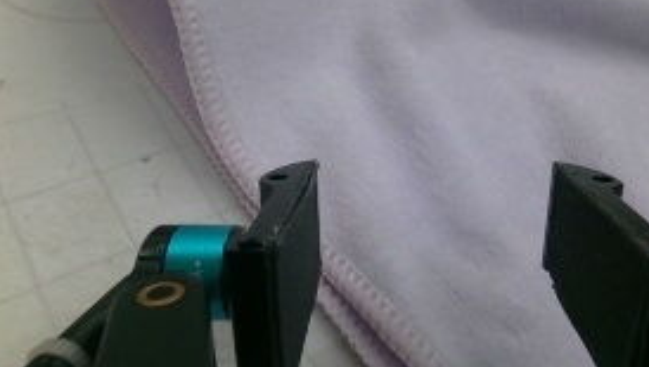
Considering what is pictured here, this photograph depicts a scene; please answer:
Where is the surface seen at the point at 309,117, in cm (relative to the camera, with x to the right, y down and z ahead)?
(-0.4, -1.8, 14.3)

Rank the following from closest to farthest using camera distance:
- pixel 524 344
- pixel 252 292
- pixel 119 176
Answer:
pixel 252 292
pixel 524 344
pixel 119 176

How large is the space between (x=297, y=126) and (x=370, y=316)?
0.176 feet

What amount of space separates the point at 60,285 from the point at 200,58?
0.203 ft

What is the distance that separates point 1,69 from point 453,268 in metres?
0.13

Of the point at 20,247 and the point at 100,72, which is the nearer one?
the point at 20,247

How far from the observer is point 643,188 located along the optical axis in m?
0.16

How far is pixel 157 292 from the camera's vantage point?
0.232ft

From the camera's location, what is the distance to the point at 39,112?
142 mm

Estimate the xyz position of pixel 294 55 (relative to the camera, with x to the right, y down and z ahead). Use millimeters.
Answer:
(-8, -39, 157)

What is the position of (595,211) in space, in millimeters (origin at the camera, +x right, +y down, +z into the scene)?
(43, 5, 77)

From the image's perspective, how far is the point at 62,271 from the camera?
11.7cm

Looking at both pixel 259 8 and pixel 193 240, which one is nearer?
pixel 193 240

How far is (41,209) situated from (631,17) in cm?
22.3

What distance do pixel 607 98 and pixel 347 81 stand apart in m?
0.10

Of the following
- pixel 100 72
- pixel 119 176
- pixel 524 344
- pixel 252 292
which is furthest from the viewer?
pixel 100 72

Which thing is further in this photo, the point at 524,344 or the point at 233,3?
the point at 233,3

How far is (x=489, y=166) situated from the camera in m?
0.15

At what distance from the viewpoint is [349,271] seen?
4.19 inches

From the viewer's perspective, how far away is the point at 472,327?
10.7cm

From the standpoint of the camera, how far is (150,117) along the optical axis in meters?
0.15

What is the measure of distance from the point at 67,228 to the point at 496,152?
11.8 centimetres

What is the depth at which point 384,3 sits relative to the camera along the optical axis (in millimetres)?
176
